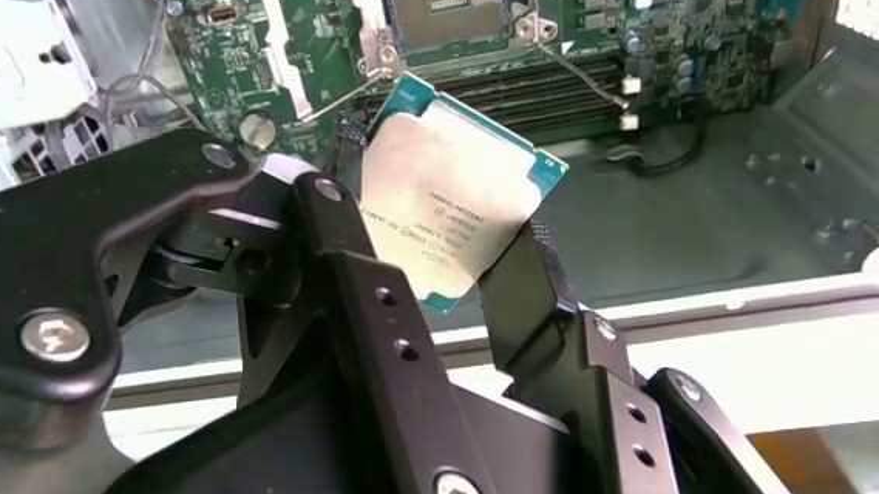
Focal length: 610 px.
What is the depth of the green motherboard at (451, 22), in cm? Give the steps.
Actual size ≈ 30.4 cm
Edge pixels: (169, 22), (777, 22)
Apparent size = 777 − 169 = 608 px
Distance = focal length × actual size ÷ apparent size = 610 × 30.4 ÷ 608 = 30.5 cm
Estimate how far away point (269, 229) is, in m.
0.11
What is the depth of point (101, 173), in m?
0.09
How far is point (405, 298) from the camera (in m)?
0.09
